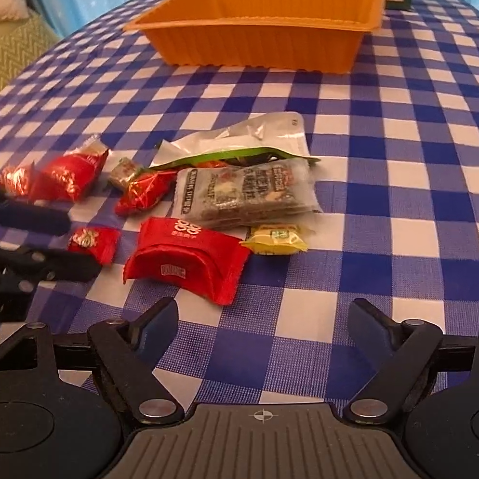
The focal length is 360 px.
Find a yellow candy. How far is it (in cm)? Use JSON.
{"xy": [275, 241], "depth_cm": 18.0}
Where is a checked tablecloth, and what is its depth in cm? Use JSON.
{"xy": [456, 173], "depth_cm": 22.4}
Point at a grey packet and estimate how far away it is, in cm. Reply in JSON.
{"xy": [244, 192], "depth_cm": 20.3}
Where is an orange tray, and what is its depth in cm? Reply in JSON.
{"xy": [263, 28], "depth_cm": 30.3}
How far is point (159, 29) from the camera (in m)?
0.34
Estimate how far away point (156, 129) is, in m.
0.30
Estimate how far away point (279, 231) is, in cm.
18.9
